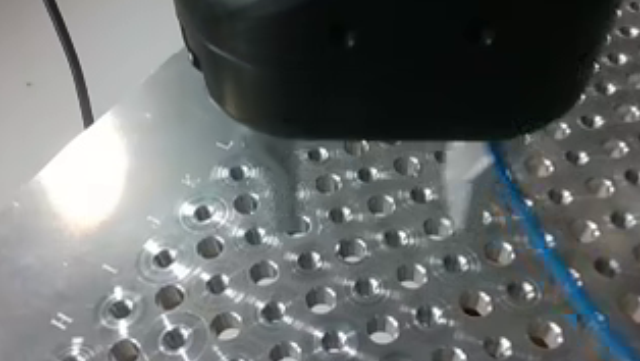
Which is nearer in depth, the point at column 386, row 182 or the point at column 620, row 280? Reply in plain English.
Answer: Between the point at column 386, row 182 and the point at column 620, row 280, the lens is nearest to the point at column 620, row 280.
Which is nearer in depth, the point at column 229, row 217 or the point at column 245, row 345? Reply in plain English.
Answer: Between the point at column 229, row 217 and the point at column 245, row 345, the lens is nearest to the point at column 245, row 345.
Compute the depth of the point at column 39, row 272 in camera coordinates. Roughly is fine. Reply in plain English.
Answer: Along the camera's viewing axis, the point at column 39, row 272 is 0.19 m out.
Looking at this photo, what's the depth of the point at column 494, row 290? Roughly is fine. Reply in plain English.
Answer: The z-distance from the camera to the point at column 494, row 290 is 0.18 m.
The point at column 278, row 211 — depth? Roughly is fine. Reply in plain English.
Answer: The image puts the point at column 278, row 211 at a depth of 0.20 m.
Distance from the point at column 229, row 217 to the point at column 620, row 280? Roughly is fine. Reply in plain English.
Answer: Measured point to point, the point at column 620, row 280 and the point at column 229, row 217 are 0.12 m apart.
